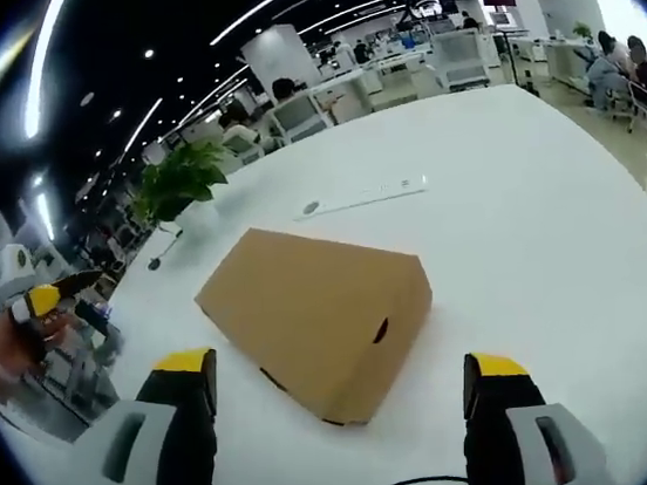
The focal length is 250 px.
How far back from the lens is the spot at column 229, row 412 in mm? Estimated at 274 millimeters.
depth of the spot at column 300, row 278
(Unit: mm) It's 261 millimeters away.
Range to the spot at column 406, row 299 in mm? Estimated at 198 millimeters.
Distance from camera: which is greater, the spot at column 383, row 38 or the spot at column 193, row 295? It would be the spot at column 383, row 38.
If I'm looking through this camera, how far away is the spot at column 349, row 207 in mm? It's about 485 millimeters away.
